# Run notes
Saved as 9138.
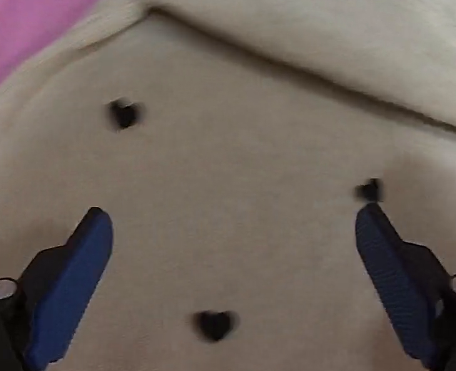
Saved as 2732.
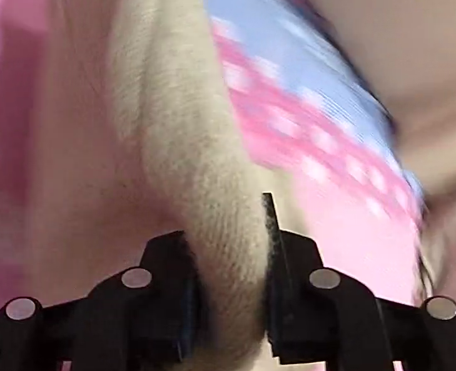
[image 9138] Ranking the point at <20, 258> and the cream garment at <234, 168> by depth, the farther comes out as the cream garment at <234, 168>.
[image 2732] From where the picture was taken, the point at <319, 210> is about 532 millimetres away.
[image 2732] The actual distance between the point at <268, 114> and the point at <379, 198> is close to 320 millimetres.
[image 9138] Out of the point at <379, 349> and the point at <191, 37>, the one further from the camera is the point at <191, 37>.
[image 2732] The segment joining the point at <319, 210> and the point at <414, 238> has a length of 381 millimetres.
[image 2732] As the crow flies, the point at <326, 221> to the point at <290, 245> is 465 millimetres.
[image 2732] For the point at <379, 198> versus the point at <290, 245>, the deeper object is the point at <379, 198>.
